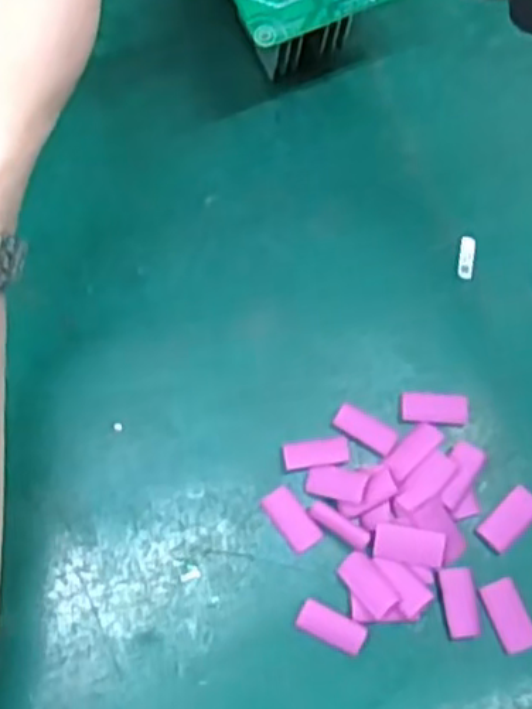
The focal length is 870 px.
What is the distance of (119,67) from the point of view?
385 millimetres

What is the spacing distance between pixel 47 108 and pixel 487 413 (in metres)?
0.203

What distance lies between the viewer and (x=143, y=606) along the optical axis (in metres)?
0.324

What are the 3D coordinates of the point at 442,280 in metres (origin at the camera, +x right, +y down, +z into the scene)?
(0.072, -0.030, 0.364)

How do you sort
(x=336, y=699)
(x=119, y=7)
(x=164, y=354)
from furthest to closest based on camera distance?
(x=119, y=7)
(x=164, y=354)
(x=336, y=699)

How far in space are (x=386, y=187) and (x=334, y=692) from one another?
8.06 inches

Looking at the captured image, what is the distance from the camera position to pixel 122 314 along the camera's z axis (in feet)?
1.170

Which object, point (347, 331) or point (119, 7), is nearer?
point (347, 331)

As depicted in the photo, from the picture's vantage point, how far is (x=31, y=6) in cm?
23.8

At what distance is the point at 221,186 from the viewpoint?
0.372 meters

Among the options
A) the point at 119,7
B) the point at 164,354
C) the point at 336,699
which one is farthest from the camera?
the point at 119,7

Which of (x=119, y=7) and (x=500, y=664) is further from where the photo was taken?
(x=119, y=7)

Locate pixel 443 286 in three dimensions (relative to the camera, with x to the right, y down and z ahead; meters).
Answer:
(0.073, -0.028, 0.364)

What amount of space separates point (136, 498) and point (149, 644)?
0.055 metres

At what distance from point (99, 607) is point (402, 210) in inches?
8.02

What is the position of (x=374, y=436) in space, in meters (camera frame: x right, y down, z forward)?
(0.042, 0.032, 0.340)

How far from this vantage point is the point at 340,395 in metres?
0.346

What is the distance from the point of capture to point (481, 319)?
0.359m

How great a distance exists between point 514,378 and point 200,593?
0.150m

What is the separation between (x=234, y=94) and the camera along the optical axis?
1.253 ft

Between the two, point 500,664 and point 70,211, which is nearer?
point 500,664

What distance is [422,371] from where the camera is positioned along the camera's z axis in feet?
1.152

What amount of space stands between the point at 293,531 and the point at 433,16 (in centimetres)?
23.4
